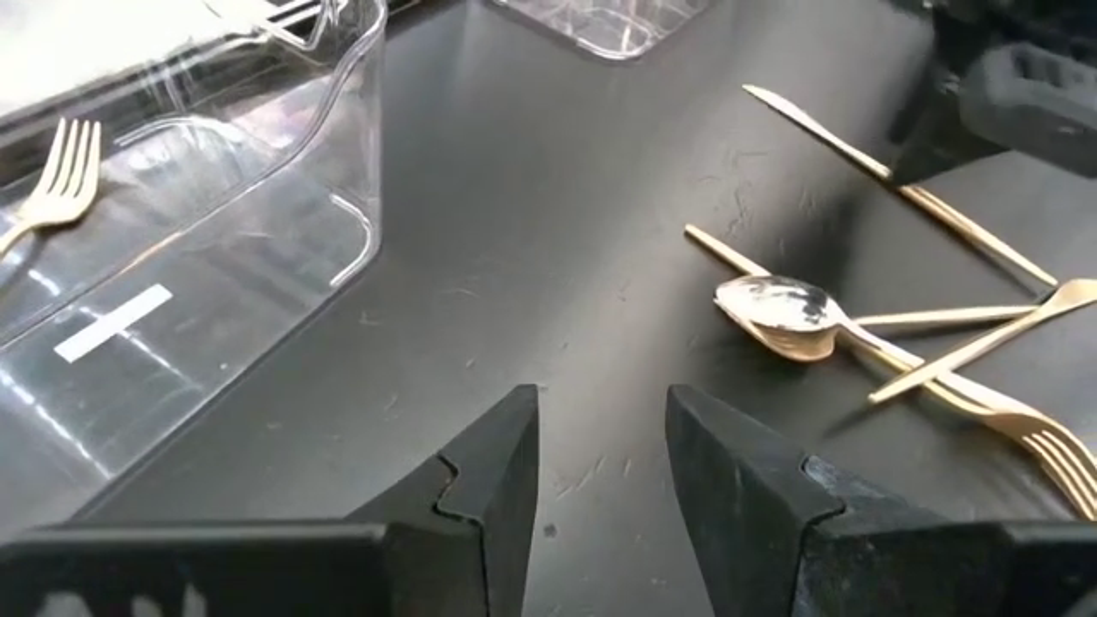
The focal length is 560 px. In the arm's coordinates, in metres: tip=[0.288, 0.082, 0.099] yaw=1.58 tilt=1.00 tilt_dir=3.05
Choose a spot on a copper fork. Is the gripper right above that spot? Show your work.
Copper fork: pixel (59, 203)
Going straight down, the gripper lands at: (536, 549)
Error right in the picture: about -0.214 m
Error up in the picture: about 0.132 m
Picture right, in the arm's axes = (cos(yaw), sin(yaw)) = (cos(1.58), sin(1.58)) = (-0.009, 1.000)
Picture up, in the arm's axes = (-sin(yaw), cos(yaw)) = (-1.000, -0.009)
Move = error right * picture right + error up * picture up = -0.214 * (-0.009, 1.000) + 0.132 * (-1.000, -0.009) = (-0.130, -0.215) m
Target = tip + move = (0.288, 0.082) + (-0.130, -0.215) = (0.158, -0.133) m
Length of the move = sqrt((-0.130)^2 + (-0.215)^2) = 0.251 m
Lined up (within 0.02 m)? 0.251 >= 0.02, so no
